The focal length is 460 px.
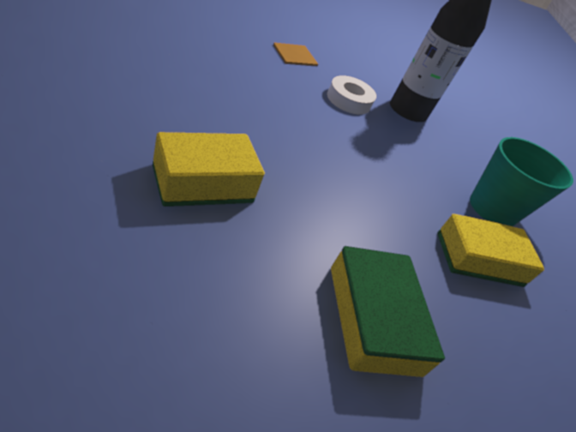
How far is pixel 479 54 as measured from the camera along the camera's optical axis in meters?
0.952

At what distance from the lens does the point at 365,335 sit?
0.345 metres

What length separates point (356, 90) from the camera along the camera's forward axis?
25.99 inches

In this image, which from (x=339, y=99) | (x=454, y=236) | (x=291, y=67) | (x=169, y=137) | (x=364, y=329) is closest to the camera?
(x=364, y=329)

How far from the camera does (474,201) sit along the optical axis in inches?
22.09

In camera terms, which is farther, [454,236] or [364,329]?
[454,236]

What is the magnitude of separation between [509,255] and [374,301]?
179 mm

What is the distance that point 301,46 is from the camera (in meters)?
0.722

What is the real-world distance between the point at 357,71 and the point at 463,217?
1.112 ft

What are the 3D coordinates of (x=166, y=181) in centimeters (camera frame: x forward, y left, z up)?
(39.0, 10.4, 3.0)

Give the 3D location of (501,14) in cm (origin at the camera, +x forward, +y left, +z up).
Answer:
(121.6, -53.9, 51.1)

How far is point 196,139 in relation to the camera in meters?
0.427

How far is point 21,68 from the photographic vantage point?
1.584 feet

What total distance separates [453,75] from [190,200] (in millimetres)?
411

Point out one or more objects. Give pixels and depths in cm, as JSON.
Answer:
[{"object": "sponge", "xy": [489, 251], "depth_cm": 46.2}, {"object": "tile", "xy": [295, 54], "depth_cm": 69.7}, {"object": "cup", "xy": [514, 188], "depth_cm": 51.0}]

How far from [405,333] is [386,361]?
0.088 feet

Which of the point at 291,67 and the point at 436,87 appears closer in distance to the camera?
the point at 436,87

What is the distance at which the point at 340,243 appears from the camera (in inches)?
17.74
